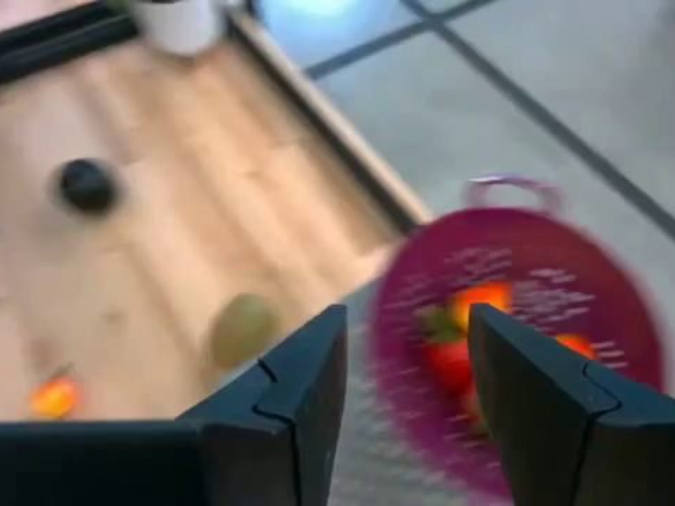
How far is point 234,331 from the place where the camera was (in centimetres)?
39.3

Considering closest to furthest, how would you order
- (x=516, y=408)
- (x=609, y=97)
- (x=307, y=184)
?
(x=516, y=408) < (x=307, y=184) < (x=609, y=97)

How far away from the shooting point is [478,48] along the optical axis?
6.119 feet

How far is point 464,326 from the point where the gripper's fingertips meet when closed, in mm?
150

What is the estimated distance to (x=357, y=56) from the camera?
1841 mm

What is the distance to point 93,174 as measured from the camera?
1.553 ft

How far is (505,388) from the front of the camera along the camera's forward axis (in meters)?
0.08

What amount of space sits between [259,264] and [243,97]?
0.24 metres

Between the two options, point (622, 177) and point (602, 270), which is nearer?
point (602, 270)

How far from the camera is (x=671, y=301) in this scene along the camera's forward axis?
4.367ft

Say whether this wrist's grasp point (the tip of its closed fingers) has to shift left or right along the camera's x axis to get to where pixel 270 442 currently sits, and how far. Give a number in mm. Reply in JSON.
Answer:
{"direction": "left", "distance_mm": 27}

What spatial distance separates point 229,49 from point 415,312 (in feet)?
1.67

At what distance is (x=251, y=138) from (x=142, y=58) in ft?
0.67

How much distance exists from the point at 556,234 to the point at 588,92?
6.061ft

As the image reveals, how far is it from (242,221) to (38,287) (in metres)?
0.20

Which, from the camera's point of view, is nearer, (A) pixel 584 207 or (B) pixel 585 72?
(A) pixel 584 207

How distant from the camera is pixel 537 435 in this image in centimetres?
7.2

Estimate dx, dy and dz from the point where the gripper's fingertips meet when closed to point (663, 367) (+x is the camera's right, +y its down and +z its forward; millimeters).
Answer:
(142, 39, 107)

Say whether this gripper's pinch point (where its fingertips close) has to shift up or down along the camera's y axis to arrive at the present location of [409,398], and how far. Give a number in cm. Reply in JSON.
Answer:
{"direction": "down", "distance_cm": 5.6}

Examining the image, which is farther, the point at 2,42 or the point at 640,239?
the point at 640,239

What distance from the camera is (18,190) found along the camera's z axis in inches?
20.46

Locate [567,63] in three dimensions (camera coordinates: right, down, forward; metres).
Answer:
(0.955, -0.786, 1.822)

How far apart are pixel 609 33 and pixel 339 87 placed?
124.2 cm

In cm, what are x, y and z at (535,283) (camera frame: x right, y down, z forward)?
(12.0, 1.8, 27.0)

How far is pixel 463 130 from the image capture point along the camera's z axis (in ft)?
5.45

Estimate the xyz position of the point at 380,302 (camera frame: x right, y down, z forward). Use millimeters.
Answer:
(22, 25, 234)

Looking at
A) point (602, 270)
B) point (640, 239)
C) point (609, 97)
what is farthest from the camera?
point (609, 97)
